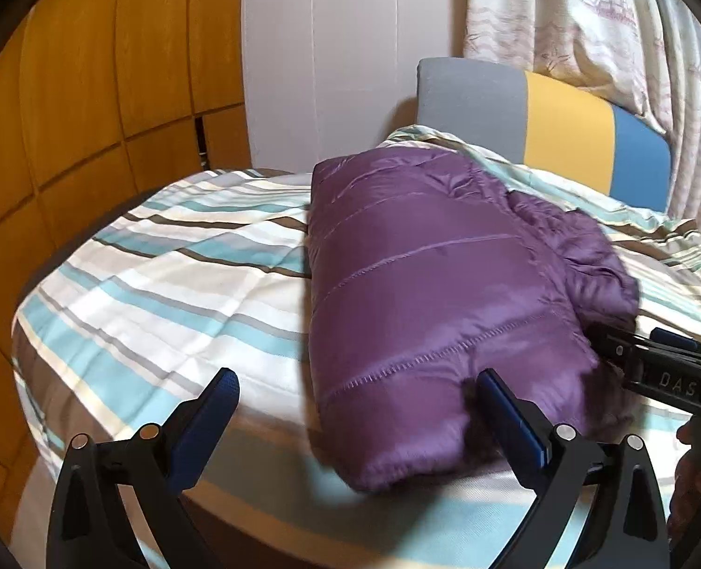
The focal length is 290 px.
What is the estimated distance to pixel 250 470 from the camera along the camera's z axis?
5.32 inches

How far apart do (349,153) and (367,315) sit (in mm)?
1365

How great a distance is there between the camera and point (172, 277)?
291mm

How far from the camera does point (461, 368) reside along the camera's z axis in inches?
4.35

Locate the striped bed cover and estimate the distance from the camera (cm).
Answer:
(171, 297), 26.5 cm

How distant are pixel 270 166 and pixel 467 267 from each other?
1.627 m

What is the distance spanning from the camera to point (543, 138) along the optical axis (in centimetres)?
72.4

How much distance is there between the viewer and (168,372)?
0.620 ft

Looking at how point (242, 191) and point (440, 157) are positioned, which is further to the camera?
point (242, 191)

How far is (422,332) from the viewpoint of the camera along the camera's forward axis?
0.409 feet

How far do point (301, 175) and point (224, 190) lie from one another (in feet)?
0.481

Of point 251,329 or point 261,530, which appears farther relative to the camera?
point 251,329

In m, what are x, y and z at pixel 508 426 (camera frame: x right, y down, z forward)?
(0.051, 0.046, 0.075)

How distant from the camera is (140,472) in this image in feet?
0.148

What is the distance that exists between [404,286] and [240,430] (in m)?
0.132

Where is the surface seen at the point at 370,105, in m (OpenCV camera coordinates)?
(0.087, -0.825, 1.151)

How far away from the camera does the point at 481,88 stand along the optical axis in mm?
734

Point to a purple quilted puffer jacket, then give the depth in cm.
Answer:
(432, 279), 14.5 cm

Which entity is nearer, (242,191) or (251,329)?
(251,329)
